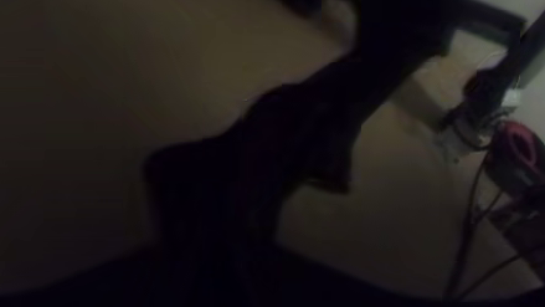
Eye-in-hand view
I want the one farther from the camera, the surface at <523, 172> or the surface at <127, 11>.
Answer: the surface at <523, 172>
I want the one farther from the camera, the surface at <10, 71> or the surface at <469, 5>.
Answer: the surface at <10, 71>
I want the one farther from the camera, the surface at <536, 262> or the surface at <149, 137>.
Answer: the surface at <536, 262>
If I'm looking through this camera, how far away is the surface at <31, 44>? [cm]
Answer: 44.8 centimetres
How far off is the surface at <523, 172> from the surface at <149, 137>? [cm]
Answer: 206.1 centimetres
